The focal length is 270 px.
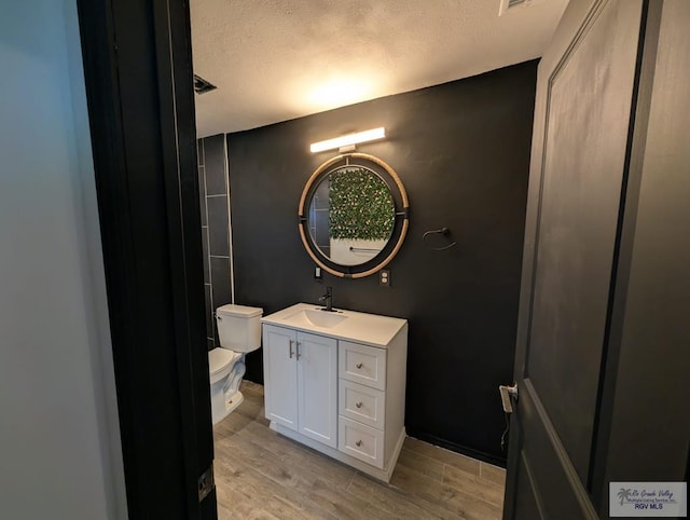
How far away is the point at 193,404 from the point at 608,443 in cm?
76

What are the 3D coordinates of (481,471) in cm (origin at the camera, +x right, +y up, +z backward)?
(83, -129, -163)

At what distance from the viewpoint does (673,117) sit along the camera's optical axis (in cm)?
37

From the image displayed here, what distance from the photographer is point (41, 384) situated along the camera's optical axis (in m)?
0.42

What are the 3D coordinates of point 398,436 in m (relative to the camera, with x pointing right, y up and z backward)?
(0.35, -1.16, -1.77)

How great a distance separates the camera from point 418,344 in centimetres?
184

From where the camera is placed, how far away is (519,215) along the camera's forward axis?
151 cm

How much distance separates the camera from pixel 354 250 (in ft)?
6.54

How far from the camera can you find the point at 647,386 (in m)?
0.40

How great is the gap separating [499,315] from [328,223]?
131 centimetres

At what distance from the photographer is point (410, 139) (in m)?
1.75

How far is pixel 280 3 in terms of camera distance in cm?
106

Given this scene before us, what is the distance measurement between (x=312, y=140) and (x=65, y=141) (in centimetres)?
182

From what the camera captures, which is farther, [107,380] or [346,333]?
[346,333]

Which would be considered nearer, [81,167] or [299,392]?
[81,167]

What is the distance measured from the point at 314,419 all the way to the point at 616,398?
1654mm

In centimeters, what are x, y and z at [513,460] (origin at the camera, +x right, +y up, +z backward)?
(61, -72, -97)

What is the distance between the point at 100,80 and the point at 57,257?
28 centimetres

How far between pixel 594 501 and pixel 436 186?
1.53m

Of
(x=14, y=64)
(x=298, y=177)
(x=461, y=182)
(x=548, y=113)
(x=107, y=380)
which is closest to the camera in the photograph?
(x=14, y=64)

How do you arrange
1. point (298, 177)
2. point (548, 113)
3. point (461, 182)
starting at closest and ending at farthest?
point (548, 113)
point (461, 182)
point (298, 177)

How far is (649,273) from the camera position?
15.8 inches

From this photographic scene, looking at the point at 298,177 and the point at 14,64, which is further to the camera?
the point at 298,177
